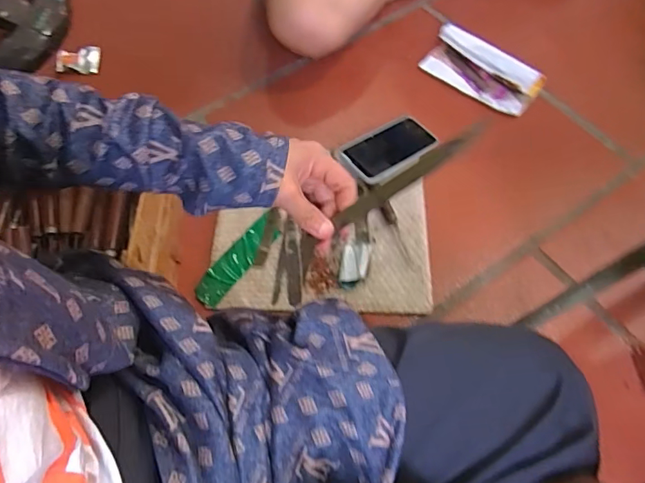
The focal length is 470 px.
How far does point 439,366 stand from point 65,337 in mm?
272

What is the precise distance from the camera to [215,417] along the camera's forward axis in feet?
1.041

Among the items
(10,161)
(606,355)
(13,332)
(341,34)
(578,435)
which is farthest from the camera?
(341,34)

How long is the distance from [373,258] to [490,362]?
0.289 metres

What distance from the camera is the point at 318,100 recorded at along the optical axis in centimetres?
84.6

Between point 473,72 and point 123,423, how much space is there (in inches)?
30.24

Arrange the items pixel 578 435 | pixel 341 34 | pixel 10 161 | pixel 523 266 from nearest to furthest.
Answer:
pixel 10 161, pixel 578 435, pixel 523 266, pixel 341 34

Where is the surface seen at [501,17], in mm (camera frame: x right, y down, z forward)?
(354, -445, 935)

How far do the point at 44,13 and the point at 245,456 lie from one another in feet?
3.018

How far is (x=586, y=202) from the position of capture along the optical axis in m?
0.689

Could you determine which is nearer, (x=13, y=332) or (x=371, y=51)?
(x=13, y=332)

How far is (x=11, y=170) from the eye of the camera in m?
0.328

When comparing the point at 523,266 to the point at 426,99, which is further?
the point at 426,99

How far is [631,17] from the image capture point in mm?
845

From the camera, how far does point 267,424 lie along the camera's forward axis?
1.128 feet

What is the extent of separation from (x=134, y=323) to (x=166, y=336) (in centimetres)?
2.7

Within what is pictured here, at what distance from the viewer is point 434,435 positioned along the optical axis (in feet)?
1.193

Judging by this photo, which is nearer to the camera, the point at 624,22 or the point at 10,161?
the point at 10,161

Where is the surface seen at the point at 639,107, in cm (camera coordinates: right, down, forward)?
(53.9, -22.8, 80.5)

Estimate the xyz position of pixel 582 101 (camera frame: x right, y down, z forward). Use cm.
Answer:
(47.2, -25.4, 86.0)

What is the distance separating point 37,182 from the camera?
0.345 m

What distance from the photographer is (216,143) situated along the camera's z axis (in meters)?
0.341

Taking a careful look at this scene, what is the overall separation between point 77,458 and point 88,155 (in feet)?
0.666
